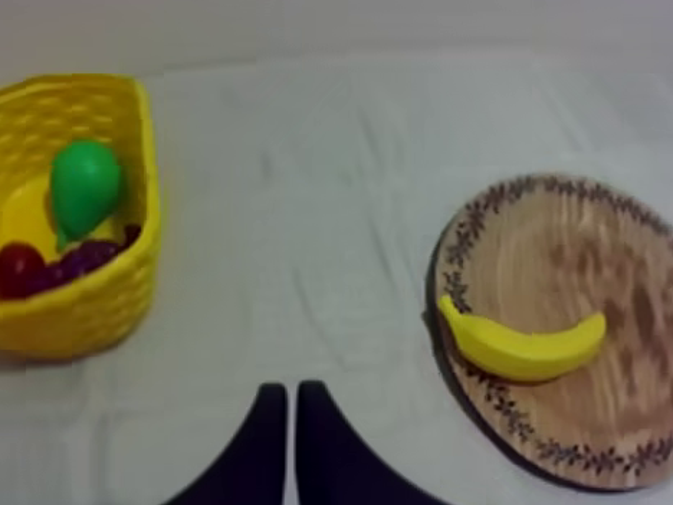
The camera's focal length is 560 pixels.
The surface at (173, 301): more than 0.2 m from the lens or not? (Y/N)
Y
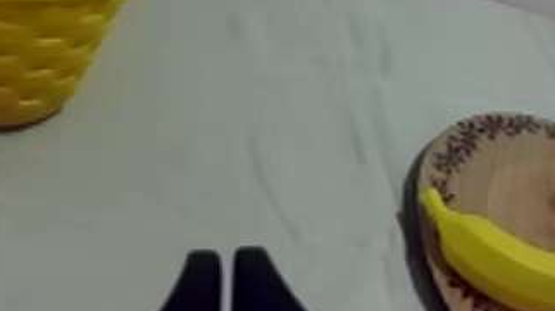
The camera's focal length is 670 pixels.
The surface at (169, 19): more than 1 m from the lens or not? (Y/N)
N
